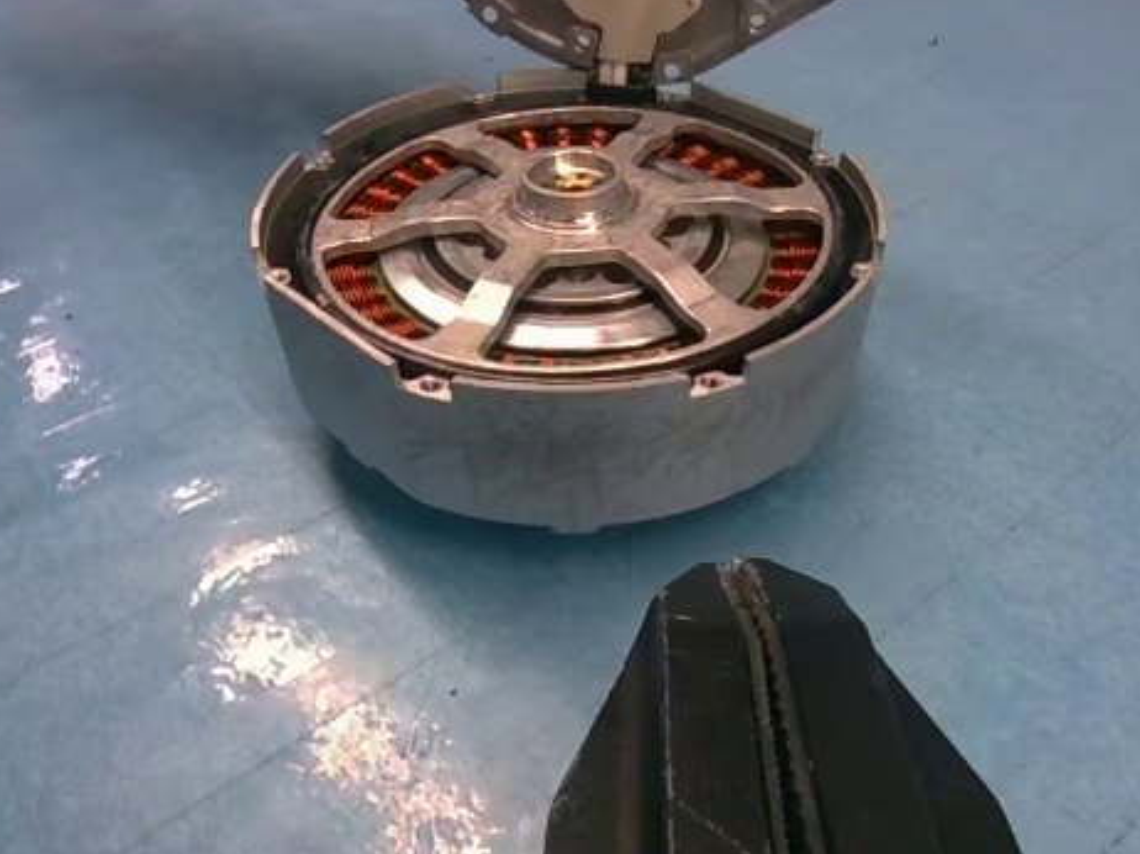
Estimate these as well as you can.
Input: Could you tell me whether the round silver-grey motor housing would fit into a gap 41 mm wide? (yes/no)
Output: No.
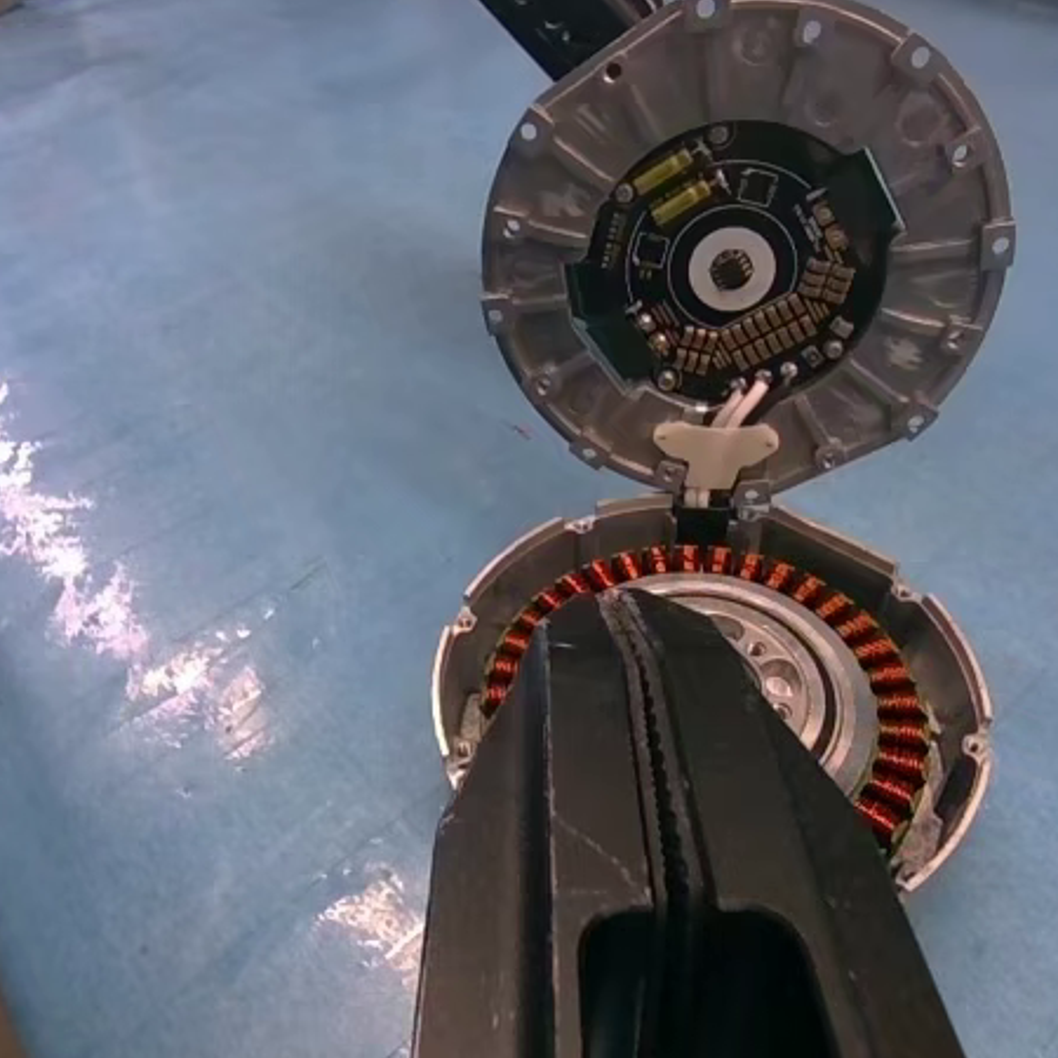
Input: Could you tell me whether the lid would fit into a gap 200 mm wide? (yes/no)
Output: Yes.
